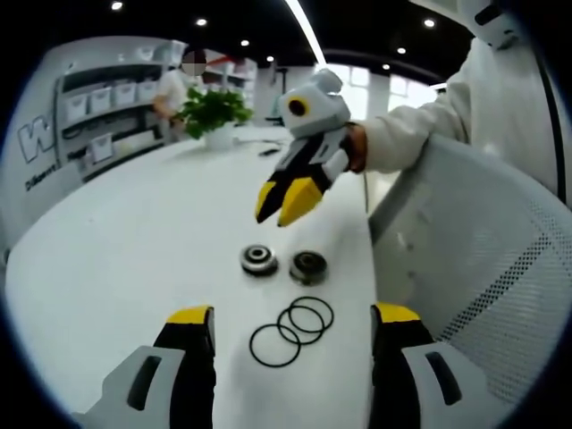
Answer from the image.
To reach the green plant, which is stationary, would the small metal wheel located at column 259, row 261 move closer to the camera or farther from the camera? farther
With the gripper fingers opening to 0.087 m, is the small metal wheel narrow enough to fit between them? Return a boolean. true
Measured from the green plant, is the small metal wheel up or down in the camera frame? down
